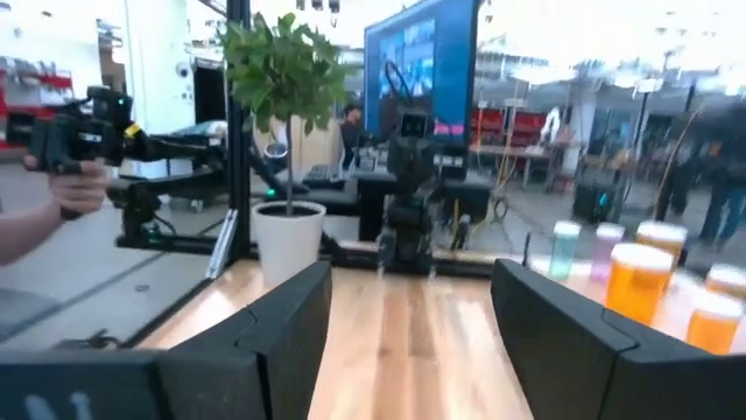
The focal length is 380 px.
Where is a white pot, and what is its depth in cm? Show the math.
Location: (288, 235)
Edges: (258, 243), (319, 243)
Size in the image = 319 - 258 = 61 px
Actual size: about 11.0 cm
Depth = focal length * actual size / size in the image = 380 * 11.0 / 61 = 68.5 cm
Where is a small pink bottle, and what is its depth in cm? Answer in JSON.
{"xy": [610, 232], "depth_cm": 43.3}
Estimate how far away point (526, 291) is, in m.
0.085
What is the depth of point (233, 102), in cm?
70.1
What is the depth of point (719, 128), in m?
3.825
